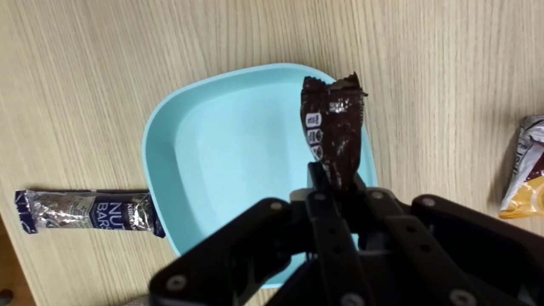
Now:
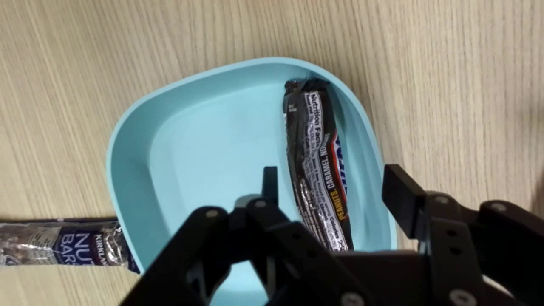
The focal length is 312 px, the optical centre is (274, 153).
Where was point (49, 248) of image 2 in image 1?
[86, 214]
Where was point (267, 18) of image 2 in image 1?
[282, 27]
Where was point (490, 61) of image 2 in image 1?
[463, 73]
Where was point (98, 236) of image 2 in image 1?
[129, 205]
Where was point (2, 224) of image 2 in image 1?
[42, 192]
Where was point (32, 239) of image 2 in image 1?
[71, 206]
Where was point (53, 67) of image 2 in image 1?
[93, 58]
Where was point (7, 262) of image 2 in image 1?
[47, 225]
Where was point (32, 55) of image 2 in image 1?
[75, 47]
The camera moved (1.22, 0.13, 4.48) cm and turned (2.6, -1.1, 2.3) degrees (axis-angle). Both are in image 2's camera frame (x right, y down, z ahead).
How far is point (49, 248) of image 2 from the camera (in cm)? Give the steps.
In image 1: (86, 214)
Lens distortion: small
Without the rotation = (86, 214) rotated by (-2.6, 1.1, -2.3) degrees = (95, 235)
Disparity in x = 95 - 49 = 46 px
Pixels from centre = 95 - 274 = -179 px
Depth = (focal length * move right - pixels from centre * move ahead) / disparity = (312 * 1.22 - (-179) * 4.48) / 46 = (380.64 - (-801.92)) / 46 = 1182.56 / 46 = 25.7 cm
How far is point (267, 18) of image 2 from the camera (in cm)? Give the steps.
In image 1: (282, 27)
Lens distortion: small
Without the rotation = (282, 27) rotated by (-2.6, 1.1, -2.3) degrees = (283, 43)
Disparity in y = 43 - 18 = 25 px
Pixels from centre = 43 - 153 = -110 px
Depth = (focal length * move down - pixels from centre * move ahead) / disparity = (312 * 0.13 - (-110) * 4.48) / 25 = (40.56 - (-492.8)) / 25 = 533.36 / 25 = 21.3 cm
